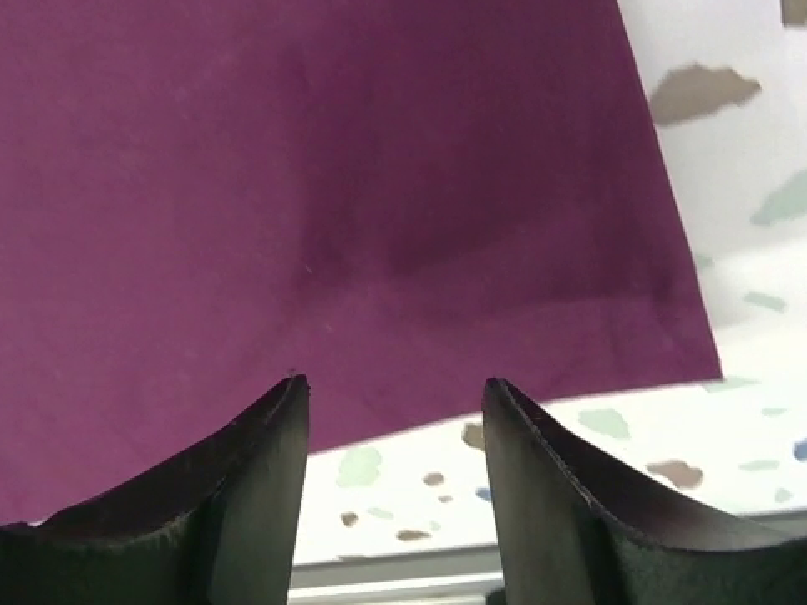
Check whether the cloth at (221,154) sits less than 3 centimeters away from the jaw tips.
no
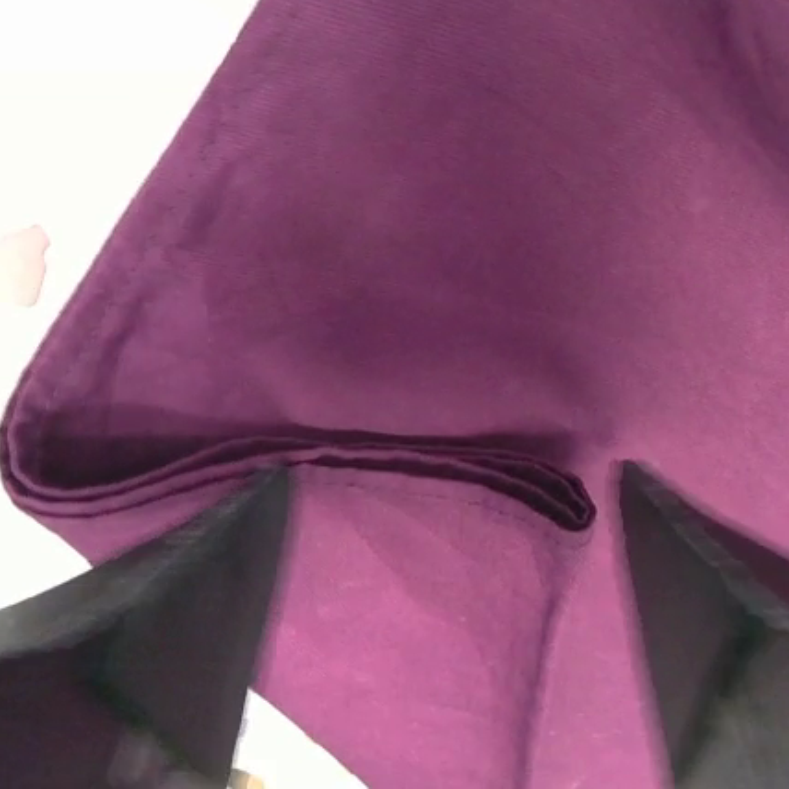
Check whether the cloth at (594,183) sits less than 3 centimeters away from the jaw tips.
no
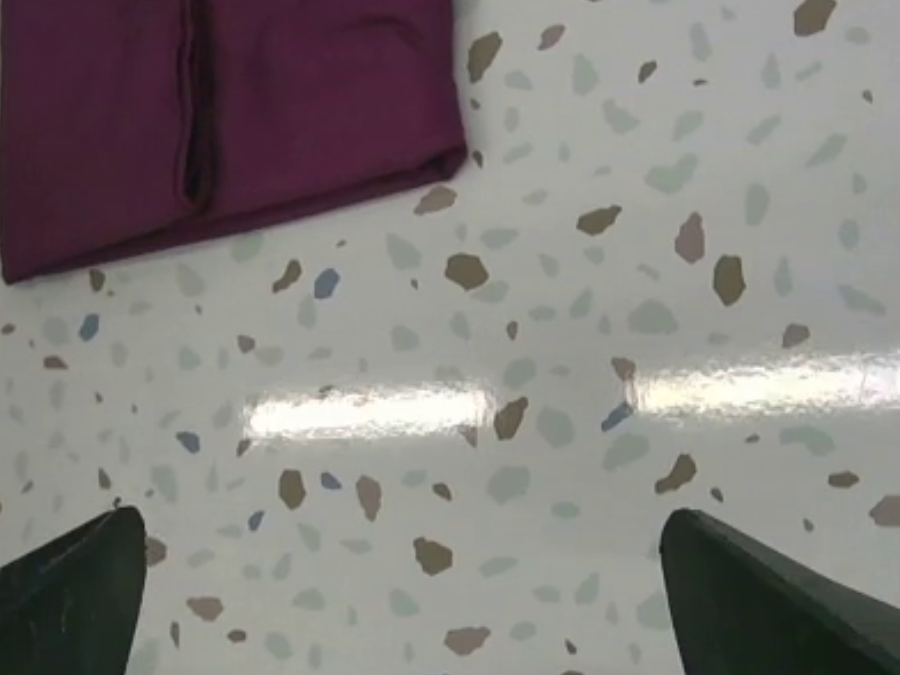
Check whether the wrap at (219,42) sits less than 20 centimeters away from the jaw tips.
no
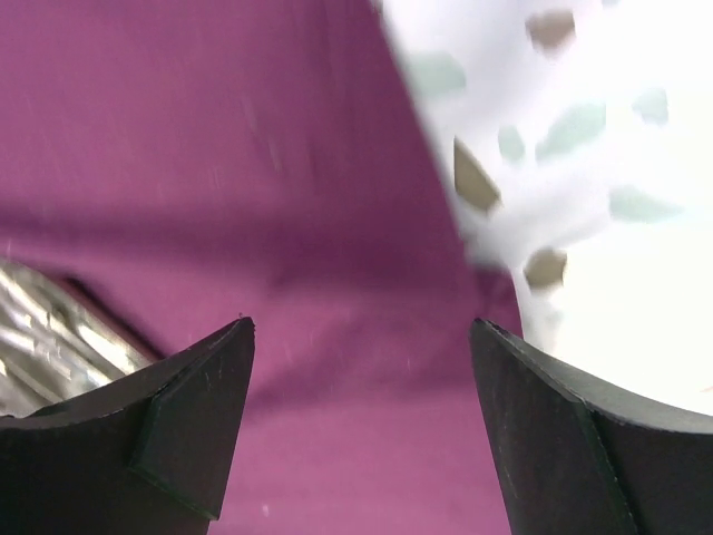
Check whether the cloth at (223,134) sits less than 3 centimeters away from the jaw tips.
no
